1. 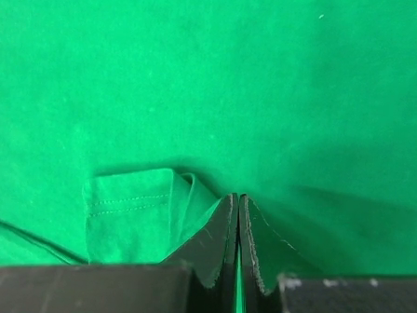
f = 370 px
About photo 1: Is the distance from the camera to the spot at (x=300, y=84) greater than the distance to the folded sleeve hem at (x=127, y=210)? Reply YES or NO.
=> NO
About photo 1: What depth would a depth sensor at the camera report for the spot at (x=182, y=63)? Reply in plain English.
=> It's about 18.0 centimeters away.
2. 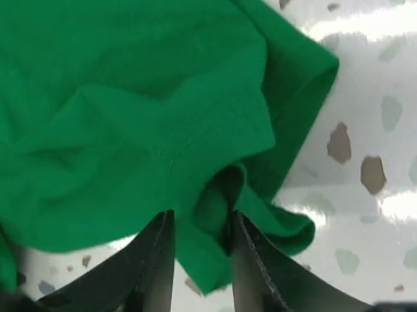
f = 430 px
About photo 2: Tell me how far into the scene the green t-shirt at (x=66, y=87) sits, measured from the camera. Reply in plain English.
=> Depth: 23.3 centimeters.
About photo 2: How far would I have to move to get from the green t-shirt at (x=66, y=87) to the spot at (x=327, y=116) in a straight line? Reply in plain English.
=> Somewhere around 14.0 centimeters.
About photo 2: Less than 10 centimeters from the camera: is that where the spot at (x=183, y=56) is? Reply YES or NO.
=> NO
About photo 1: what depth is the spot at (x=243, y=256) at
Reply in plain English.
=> I'd say 8.6 centimeters.
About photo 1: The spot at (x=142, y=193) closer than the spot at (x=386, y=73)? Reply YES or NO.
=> NO
